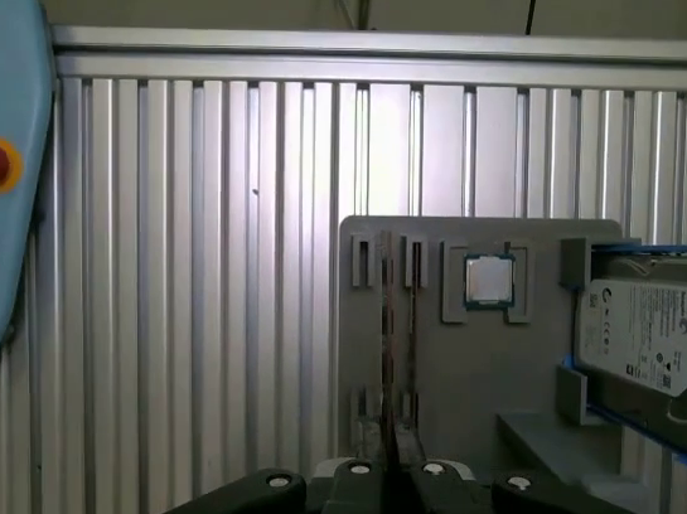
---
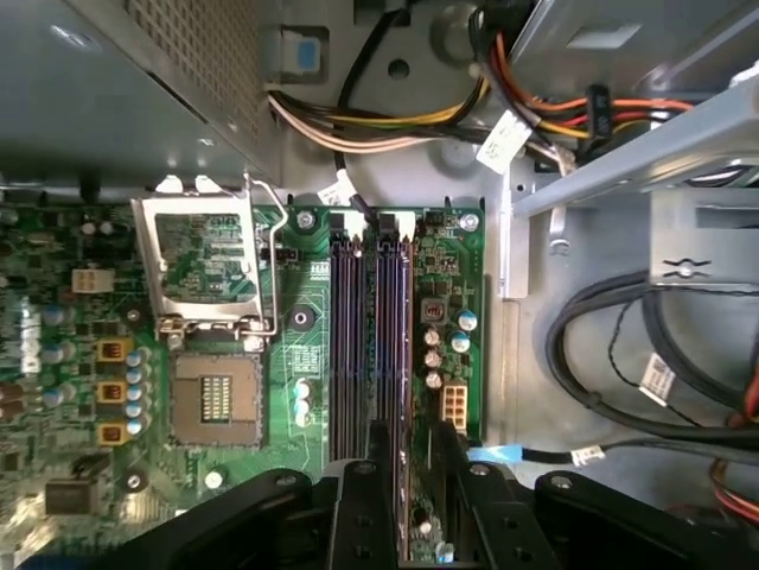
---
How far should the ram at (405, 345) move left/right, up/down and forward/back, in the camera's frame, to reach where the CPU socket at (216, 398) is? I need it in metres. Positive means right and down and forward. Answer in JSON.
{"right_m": -0.083, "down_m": 0.025, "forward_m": 0.012}

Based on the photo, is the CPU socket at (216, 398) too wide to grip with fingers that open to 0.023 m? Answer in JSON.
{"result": true}

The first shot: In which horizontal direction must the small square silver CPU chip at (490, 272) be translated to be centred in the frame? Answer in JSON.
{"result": "left"}

